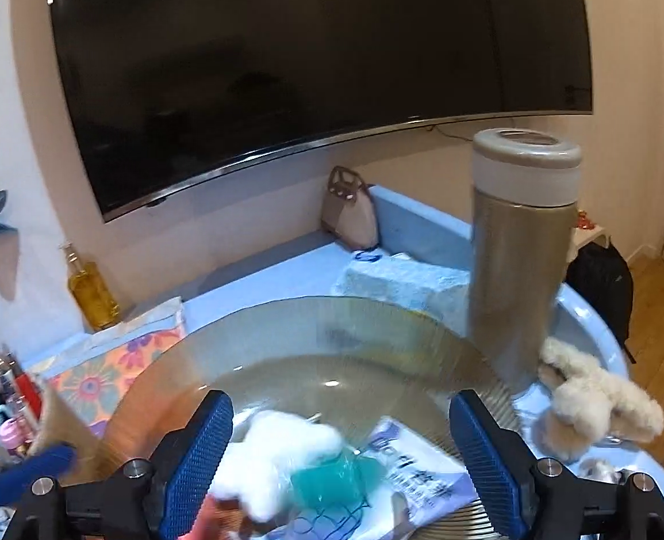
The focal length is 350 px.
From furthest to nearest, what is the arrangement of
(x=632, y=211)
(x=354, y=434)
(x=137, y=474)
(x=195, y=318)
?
(x=632, y=211) → (x=195, y=318) → (x=354, y=434) → (x=137, y=474)

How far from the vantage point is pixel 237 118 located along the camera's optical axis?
342mm

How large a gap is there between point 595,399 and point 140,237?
0.528 metres

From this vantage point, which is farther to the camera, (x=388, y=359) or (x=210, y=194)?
(x=210, y=194)

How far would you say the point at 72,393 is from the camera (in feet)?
1.013

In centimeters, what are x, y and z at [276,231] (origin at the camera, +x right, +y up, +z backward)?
(-8.4, 5.9, -53.0)

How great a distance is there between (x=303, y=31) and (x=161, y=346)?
38.1 centimetres

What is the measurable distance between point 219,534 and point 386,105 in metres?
0.471

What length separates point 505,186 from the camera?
17.4 centimetres

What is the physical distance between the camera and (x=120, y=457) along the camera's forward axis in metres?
0.187

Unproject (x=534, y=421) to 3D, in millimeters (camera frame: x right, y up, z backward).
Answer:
(161, -117, -228)

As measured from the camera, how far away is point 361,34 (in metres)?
0.354

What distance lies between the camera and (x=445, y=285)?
0.953ft

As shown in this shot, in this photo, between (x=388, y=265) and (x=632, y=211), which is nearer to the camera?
(x=388, y=265)

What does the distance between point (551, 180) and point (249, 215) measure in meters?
0.415

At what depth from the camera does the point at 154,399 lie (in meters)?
0.236

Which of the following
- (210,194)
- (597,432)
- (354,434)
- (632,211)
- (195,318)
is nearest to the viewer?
(597,432)

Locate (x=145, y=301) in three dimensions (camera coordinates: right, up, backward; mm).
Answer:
(-275, -41, -468)

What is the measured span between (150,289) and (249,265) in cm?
15.2

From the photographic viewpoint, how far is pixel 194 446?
81 millimetres

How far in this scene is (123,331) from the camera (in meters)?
0.395

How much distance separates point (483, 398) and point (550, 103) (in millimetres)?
621

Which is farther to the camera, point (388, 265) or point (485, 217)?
point (388, 265)
